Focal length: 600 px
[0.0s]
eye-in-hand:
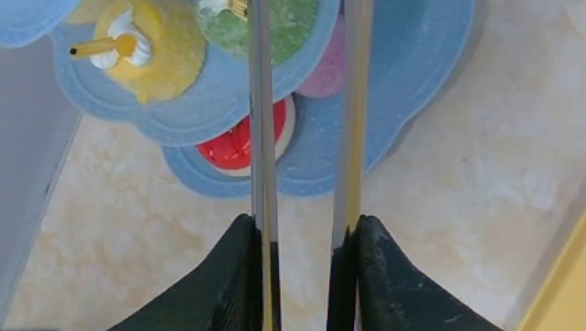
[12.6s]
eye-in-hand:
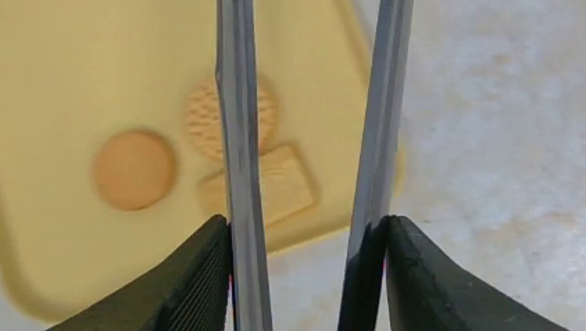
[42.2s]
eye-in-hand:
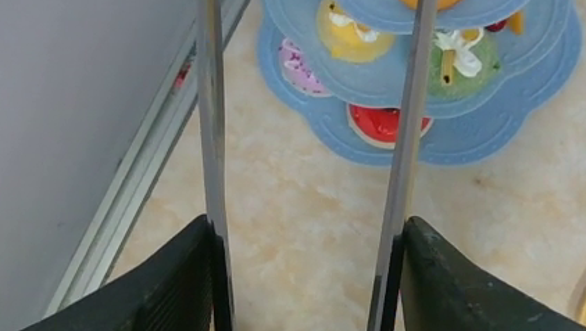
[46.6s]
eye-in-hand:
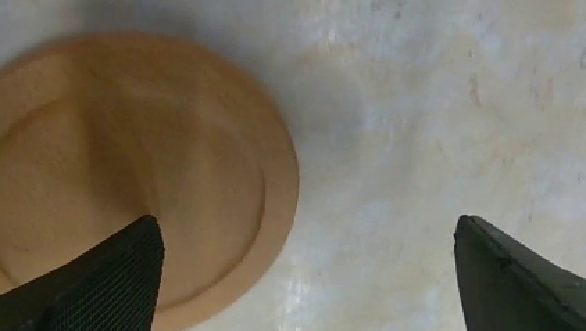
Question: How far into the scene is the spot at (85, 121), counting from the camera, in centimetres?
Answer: 14.0 cm

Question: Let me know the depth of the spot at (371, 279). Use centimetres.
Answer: 20.1 cm

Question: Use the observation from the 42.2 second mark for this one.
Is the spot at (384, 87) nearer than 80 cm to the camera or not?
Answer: Yes

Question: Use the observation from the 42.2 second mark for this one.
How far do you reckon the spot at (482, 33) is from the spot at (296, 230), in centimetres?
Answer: 21.6 cm

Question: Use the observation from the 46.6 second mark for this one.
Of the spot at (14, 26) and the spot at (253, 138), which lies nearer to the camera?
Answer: The spot at (14, 26)

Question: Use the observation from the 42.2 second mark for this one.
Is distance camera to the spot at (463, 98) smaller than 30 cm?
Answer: No

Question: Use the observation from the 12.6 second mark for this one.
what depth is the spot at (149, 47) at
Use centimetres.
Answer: 33.2 cm

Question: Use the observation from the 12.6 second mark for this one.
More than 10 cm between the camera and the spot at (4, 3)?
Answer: Yes

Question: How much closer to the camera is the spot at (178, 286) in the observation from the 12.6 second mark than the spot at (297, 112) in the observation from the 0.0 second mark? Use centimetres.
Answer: 27.6 cm

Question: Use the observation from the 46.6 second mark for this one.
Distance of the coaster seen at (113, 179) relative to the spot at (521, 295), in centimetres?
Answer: 9.8 cm

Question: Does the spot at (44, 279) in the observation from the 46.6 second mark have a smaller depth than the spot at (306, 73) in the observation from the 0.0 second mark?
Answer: Yes

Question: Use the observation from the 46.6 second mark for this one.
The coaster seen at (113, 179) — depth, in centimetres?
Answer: 14.9 cm

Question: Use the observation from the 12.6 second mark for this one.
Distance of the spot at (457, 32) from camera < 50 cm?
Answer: Yes

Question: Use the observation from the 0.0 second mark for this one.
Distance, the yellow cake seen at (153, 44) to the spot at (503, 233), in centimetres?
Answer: 20.1 cm

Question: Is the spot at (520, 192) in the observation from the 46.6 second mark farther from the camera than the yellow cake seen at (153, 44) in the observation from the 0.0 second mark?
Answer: No

